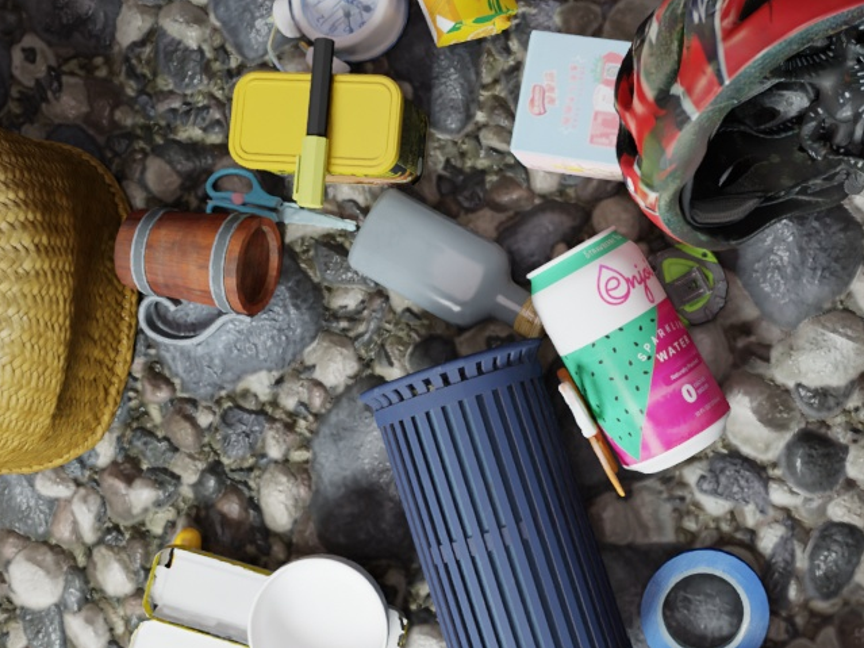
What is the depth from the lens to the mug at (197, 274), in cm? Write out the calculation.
Edges: (114, 270), (280, 270)
Physical size parallel to the image plane: about 13.4 cm
Size in the image = 280 - 114 = 166 px
Focal length: about 1240 px
Distance = focal length * physical size / size in the image = 1240 * 13.4 / 166 = 100.1 cm
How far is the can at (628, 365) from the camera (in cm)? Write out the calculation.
Edges: (570, 250), (687, 459)
Physical size parallel to the image plane: about 17.2 cm
Size in the image = sqrt((687 - 570)^2 + (459 - 250)^2) = 240 px
Distance = focal length * physical size / size in the image = 1240 * 17.2 / 240 = 88.9 cm
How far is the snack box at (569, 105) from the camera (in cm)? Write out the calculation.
Edges: (579, 35), (562, 174)
Physical size parallel to the image plane: about 10.5 cm
Size in the image = sqrt((579 - 562)^2 + (174 - 35)^2) = 140 px
Distance = focal length * physical size / size in the image = 1240 * 10.5 / 140 = 93.0 cm
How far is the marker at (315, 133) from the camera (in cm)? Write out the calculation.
Edges: (325, 37), (307, 208)
Physical size parallel to the image plane: about 12.6 cm
Size in the image = sqrt((325 - 307)^2 + (208 - 37)^2) = 172 px
Distance = focal length * physical size / size in the image = 1240 * 12.6 / 172 = 90.8 cm
